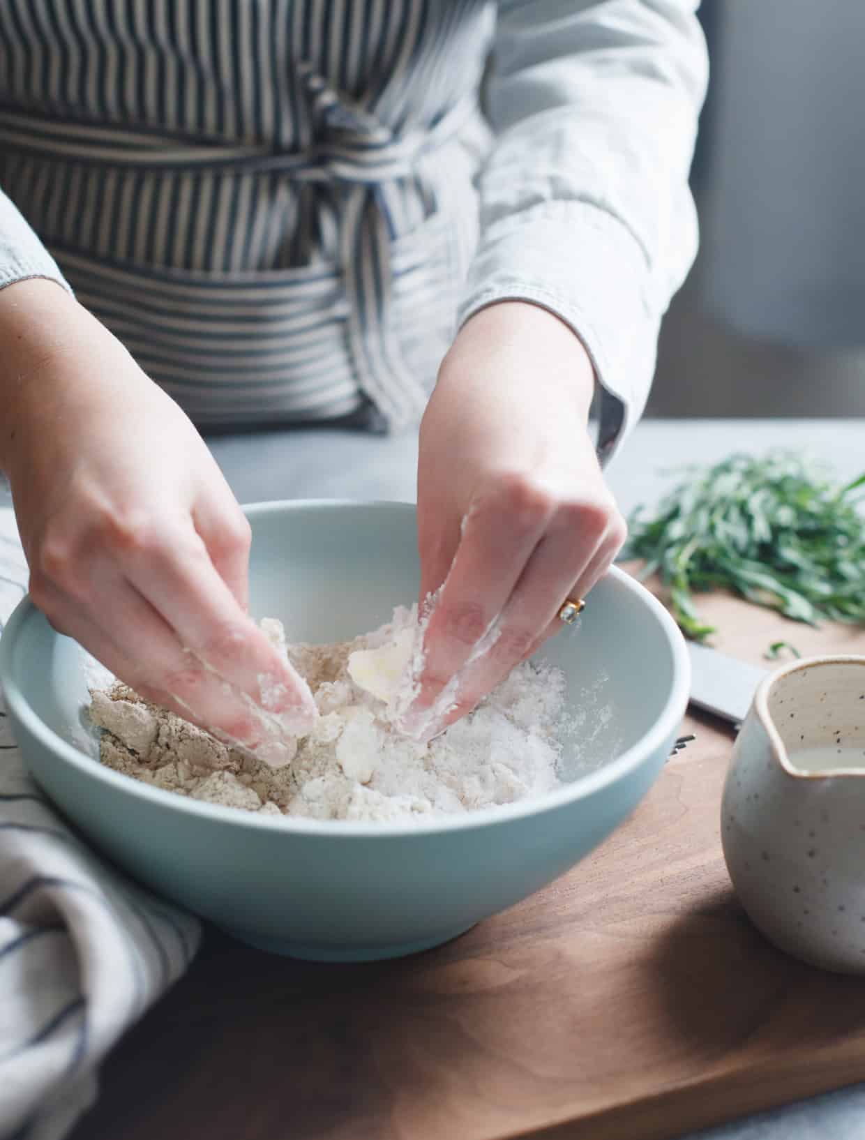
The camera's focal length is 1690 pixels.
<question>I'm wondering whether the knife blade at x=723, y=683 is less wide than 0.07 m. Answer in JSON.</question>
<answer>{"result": true}</answer>
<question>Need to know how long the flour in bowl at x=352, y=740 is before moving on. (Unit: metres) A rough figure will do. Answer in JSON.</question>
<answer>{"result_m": 0.17}</answer>
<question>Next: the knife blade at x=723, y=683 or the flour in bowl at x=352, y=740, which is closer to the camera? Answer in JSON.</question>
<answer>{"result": "flour in bowl"}</answer>
